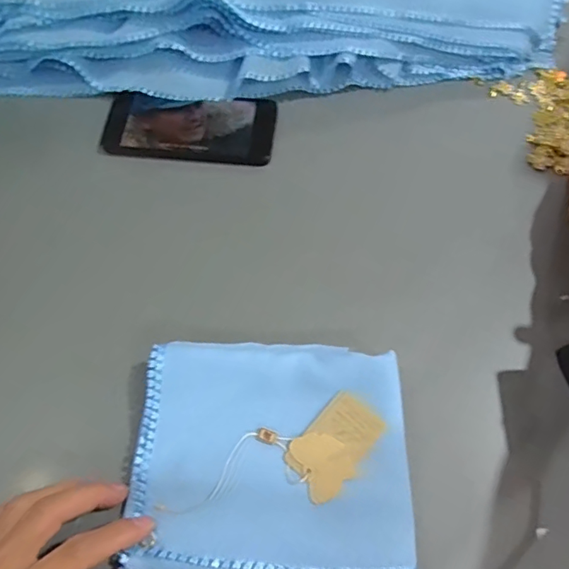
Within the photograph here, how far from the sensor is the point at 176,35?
0.471m

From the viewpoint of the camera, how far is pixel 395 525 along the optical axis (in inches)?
12.54

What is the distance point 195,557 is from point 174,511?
0.107 ft

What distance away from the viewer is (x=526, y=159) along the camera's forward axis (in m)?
0.475

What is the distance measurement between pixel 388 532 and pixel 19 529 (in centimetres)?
23.1

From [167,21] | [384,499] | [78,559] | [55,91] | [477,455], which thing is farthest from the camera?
[55,91]

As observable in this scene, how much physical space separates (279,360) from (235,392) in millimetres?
39

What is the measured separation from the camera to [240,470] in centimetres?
33.2

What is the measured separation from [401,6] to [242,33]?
15.5 cm

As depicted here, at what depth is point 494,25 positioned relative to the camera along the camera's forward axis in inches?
19.39

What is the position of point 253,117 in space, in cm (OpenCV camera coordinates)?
(-3.1, -16.7, 48.9)

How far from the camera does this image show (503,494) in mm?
349

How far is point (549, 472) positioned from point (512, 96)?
1.208 feet

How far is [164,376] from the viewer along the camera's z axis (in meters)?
0.347

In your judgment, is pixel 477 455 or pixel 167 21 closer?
pixel 477 455

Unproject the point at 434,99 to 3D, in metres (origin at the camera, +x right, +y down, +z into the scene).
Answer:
(0.157, -0.194, 0.514)

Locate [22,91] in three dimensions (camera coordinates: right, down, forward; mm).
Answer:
(-276, -204, 515)

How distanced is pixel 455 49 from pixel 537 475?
1.331 ft

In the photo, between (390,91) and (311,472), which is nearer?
(311,472)

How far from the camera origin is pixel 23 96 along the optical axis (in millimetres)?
514

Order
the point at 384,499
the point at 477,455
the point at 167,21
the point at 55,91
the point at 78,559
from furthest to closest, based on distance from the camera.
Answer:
the point at 55,91, the point at 167,21, the point at 477,455, the point at 384,499, the point at 78,559

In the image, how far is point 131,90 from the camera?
1.638 feet
